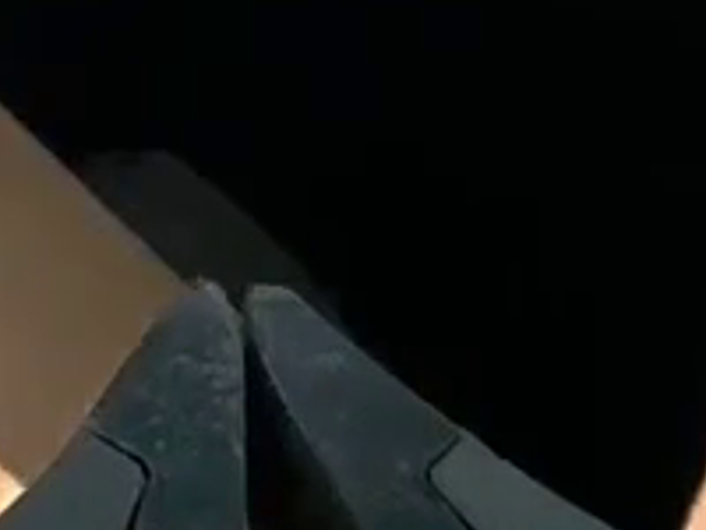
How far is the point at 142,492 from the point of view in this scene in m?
0.066

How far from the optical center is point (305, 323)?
0.318ft

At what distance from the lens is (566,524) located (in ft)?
0.221

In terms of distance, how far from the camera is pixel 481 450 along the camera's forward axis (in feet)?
0.248

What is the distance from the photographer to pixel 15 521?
0.063 metres

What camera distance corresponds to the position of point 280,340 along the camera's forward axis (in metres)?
0.093

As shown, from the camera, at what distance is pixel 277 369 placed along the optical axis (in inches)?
3.44

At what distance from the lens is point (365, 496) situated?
7.1 centimetres
